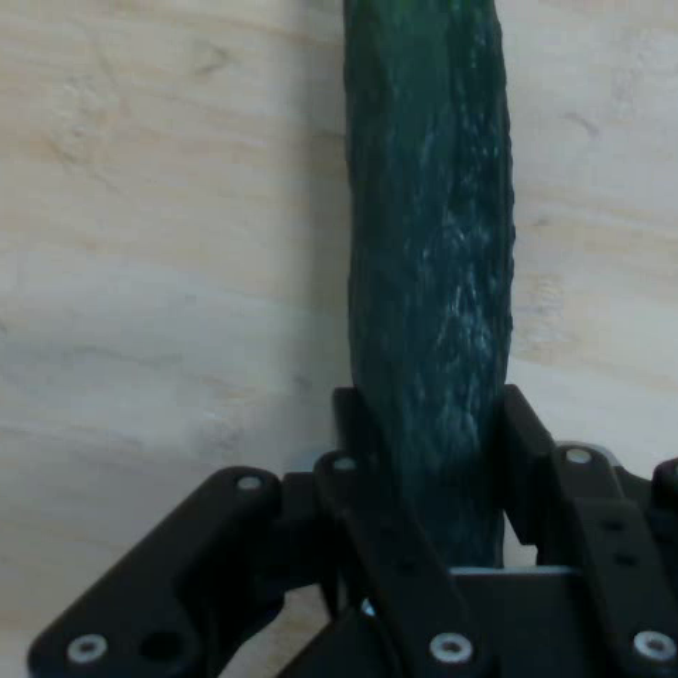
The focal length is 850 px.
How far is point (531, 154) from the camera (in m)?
0.231
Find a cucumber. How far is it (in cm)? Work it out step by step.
Pixel: (428, 154)
Opposite edges: (350, 284), (511, 281)
Size in the image = sqrt((511 - 350)^2 + (284 - 281)^2) = 161 px
Actual size: about 3.5 cm
Depth = focal length * actual size / size in the image = 850 * 3.5 / 161 = 18.5 cm
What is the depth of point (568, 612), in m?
0.110
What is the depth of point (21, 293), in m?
0.227
